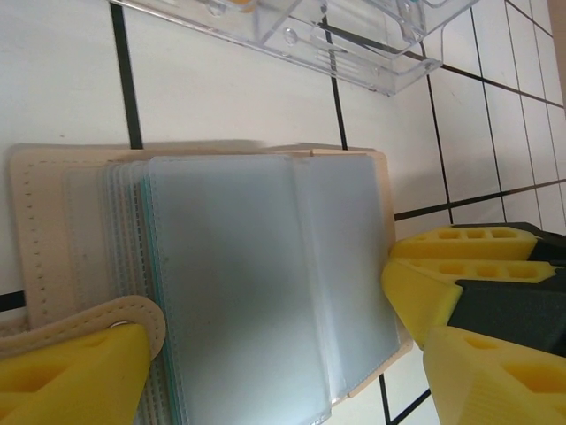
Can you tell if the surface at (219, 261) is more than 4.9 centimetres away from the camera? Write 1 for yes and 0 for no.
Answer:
1
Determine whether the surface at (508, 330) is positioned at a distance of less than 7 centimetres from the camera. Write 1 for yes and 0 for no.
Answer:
0
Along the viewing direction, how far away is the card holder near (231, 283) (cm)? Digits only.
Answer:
10.9
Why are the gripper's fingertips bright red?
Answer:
The gripper's fingertips are actually yellow, not red.
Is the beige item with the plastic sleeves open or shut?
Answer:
It is open, with its clear sleeves showing.
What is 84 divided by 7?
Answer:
It's 12.
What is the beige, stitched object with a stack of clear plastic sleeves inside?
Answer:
It looks like a card holder or small wallet with plastic sleeves.
